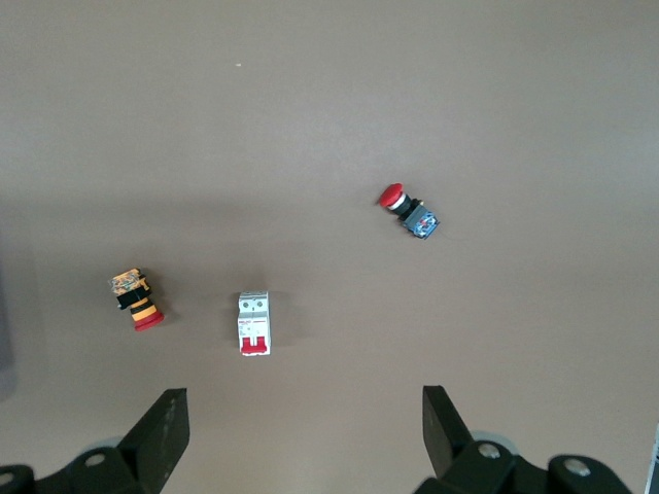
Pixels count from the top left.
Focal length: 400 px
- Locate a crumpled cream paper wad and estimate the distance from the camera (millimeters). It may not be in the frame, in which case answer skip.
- skip
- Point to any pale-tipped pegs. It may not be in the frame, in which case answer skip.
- skip
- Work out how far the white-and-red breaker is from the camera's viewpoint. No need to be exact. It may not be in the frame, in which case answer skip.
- About 486 mm
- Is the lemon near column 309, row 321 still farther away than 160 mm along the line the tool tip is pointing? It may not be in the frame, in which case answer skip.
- skip
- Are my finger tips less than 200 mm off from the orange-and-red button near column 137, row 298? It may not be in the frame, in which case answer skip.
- No
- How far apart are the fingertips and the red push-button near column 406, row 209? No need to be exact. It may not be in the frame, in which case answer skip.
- About 386 mm
